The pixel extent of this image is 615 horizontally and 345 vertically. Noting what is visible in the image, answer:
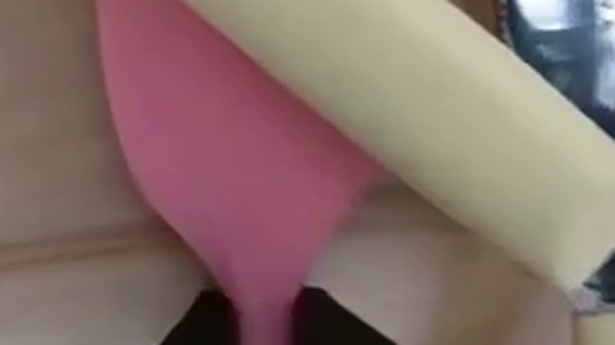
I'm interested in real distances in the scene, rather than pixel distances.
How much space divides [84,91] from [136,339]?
3.8 cm

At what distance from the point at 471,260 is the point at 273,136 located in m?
0.038

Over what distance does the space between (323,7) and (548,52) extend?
0.040 meters

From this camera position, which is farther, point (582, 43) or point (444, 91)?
point (582, 43)

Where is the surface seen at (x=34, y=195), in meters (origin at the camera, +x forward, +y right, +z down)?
(0.098, -0.038, 0.003)

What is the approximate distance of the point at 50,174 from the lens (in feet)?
0.323

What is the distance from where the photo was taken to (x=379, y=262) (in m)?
0.114

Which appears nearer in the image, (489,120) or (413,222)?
(489,120)

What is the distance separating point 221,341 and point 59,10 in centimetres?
4.8

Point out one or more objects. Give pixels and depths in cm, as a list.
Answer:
- pink spatula (237, 113): 10.1 cm

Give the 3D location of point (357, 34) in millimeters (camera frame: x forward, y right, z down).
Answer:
(82, 5, -15)

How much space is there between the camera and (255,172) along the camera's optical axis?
10.3 centimetres

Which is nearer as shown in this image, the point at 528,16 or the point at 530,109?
the point at 530,109

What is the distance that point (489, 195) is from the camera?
8.6cm

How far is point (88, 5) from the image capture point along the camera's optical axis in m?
0.095

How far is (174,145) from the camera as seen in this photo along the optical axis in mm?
100

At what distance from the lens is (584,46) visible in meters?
0.107

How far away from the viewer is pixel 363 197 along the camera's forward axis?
11.0 centimetres
